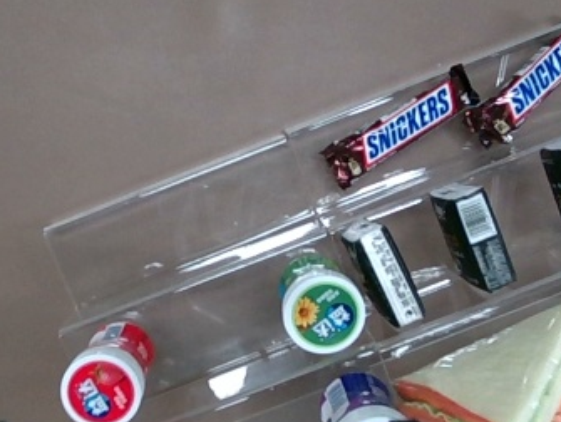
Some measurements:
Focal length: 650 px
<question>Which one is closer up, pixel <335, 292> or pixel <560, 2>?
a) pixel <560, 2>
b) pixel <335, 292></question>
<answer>b</answer>
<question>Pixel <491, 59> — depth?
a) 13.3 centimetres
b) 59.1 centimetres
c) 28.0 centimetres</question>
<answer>b</answer>
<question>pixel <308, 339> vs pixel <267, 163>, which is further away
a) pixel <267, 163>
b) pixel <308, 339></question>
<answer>a</answer>
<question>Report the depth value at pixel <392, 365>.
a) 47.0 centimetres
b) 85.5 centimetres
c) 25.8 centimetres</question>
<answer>a</answer>
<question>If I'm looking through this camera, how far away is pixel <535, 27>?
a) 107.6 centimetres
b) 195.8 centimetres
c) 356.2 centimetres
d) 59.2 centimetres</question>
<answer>d</answer>
